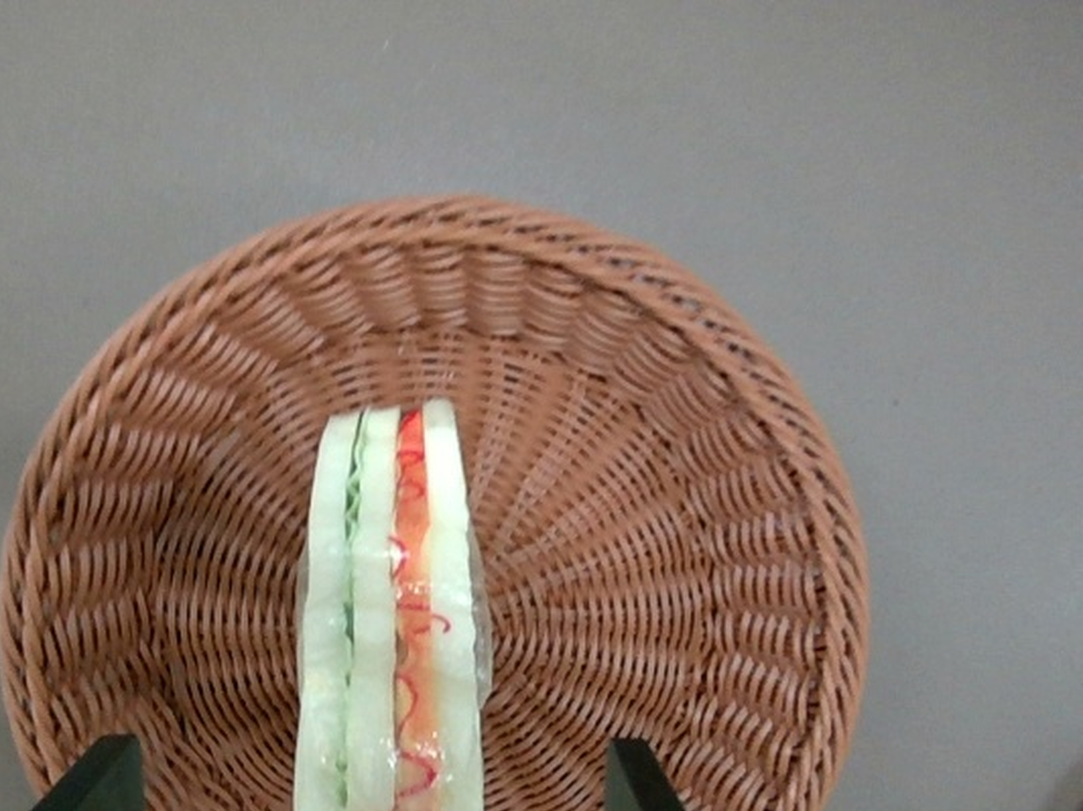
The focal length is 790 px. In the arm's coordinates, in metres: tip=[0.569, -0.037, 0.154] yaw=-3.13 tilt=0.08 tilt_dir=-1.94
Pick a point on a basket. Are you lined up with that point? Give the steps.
Basket: pixel (665, 517)
Where the gripper would land: (387, 675)
Error right in the picture ~ 0.104 m
Error up in the picture ~ 0.031 m
Picture right, in the arm's axes = (cos(yaw), sin(yaw)) = (cos(-3.13), sin(-3.13)) = (-1.000, -0.012)
Picture up, in the arm's axes = (-sin(yaw), cos(yaw)) = (0.012, -1.000)
Move = error right * picture right + error up * picture up = 0.104 * (-1.000, -0.012) + 0.031 * (0.012, -1.000) = (-0.104, -0.032) m
Goal = tip + move = (0.569, -0.037) + (-0.104, -0.032) = (0.465, -0.069) m
Distance to move = sqrt((-0.104)**2 + (-0.032)**2) = 0.109 m
Lined up (within 0.02 m)? 0.109 >= 0.02, so no
